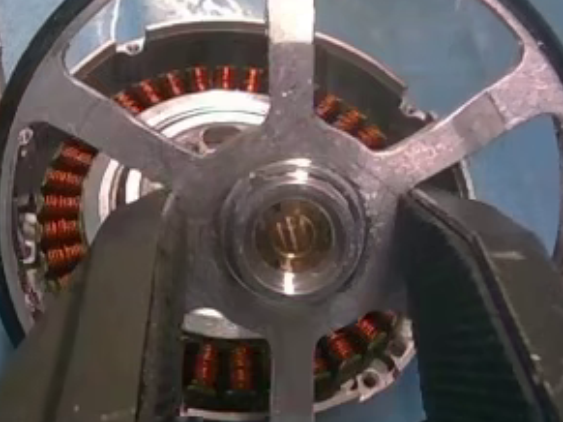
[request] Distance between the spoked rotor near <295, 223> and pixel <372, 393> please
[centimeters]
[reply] 4.1 centimeters.
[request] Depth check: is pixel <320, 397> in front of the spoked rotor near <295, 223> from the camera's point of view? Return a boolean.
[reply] False
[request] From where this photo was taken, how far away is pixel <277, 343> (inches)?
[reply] 3.9 inches.
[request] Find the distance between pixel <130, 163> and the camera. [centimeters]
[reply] 9.6 centimeters.
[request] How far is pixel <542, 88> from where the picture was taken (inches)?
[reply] 3.9 inches.
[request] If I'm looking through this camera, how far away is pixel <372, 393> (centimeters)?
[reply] 12.3 centimeters.
